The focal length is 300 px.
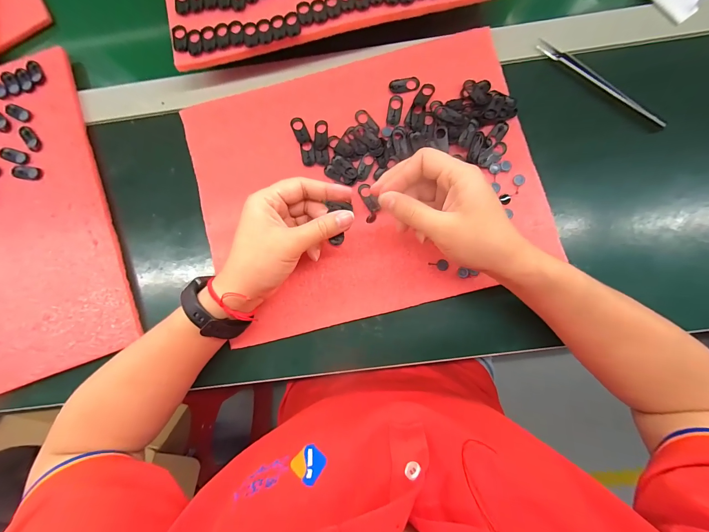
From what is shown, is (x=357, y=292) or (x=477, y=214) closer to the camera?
(x=477, y=214)

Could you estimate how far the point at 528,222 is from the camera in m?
0.299

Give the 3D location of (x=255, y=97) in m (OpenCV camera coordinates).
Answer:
(-0.108, -0.183, 0.329)

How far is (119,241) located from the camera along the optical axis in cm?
32.3

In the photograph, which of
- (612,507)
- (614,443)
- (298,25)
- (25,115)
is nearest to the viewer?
(612,507)

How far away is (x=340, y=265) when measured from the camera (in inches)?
12.02

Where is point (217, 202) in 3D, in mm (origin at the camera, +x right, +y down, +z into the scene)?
(-143, -66, 316)

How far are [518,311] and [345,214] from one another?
7.21 inches

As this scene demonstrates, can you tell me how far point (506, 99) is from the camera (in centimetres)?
30.6

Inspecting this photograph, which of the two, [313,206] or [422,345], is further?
[422,345]

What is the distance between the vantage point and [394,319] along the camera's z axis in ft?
1.002

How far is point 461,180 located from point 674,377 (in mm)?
238

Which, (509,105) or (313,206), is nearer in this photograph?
(313,206)

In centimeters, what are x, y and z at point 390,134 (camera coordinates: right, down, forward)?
(3.7, -13.6, 31.2)

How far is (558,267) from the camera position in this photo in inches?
8.91

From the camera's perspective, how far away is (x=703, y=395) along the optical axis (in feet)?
0.784

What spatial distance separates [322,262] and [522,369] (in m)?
0.452

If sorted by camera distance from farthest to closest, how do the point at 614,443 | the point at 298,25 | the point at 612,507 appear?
the point at 614,443, the point at 298,25, the point at 612,507

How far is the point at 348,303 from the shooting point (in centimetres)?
29.9

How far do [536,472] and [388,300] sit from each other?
171 millimetres

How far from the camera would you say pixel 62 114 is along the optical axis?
0.329 m

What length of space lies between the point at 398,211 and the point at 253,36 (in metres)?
0.238

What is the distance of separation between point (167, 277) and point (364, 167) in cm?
23.9
